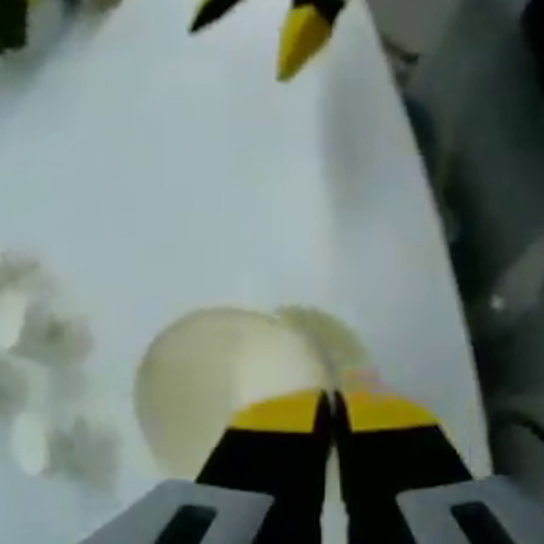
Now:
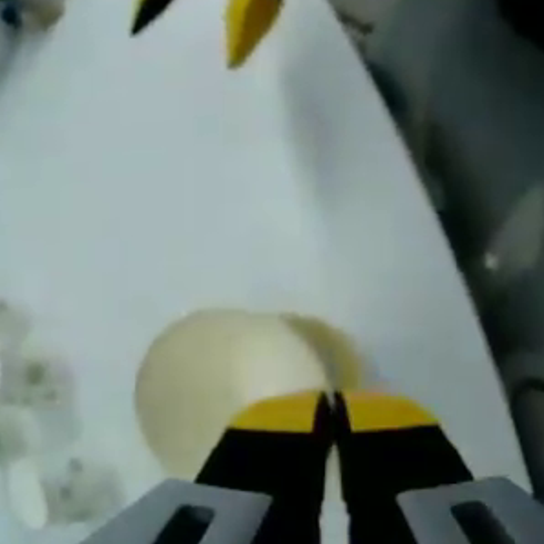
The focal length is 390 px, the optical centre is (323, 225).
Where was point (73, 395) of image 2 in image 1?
[85, 359]
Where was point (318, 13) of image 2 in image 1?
[364, 38]
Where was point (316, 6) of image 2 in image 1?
[363, 32]
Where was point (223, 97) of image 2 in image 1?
[265, 107]
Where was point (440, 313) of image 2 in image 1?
[436, 333]
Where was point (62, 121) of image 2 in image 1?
[111, 104]
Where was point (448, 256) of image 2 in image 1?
[451, 283]
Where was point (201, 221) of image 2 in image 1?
[232, 219]
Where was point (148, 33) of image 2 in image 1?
[205, 35]
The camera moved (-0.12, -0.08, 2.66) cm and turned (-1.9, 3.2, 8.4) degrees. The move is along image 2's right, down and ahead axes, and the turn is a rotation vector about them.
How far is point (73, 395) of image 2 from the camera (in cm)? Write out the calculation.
Match in image 1: (85, 359)
Lens distortion: too large to triangulate
Depth by eye: about 26.1 cm
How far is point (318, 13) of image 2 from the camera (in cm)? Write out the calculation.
Match in image 1: (364, 38)
Lens distortion: too large to triangulate
Depth by eye: about 37.0 cm
